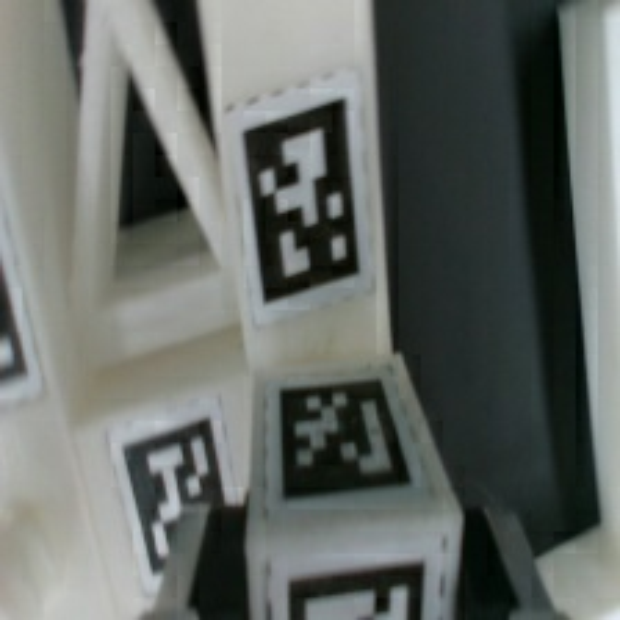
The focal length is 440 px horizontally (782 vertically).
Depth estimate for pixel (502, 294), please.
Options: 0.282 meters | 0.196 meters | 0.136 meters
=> 0.196 meters
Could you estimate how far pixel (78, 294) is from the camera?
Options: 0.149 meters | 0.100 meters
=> 0.100 meters
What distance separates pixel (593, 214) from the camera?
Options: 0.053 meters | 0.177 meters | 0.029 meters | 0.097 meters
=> 0.177 meters
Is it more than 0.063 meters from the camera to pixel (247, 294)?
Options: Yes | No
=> Yes
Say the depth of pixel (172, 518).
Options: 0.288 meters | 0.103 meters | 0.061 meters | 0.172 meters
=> 0.103 meters
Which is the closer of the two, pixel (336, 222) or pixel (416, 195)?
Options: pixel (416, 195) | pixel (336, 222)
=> pixel (336, 222)
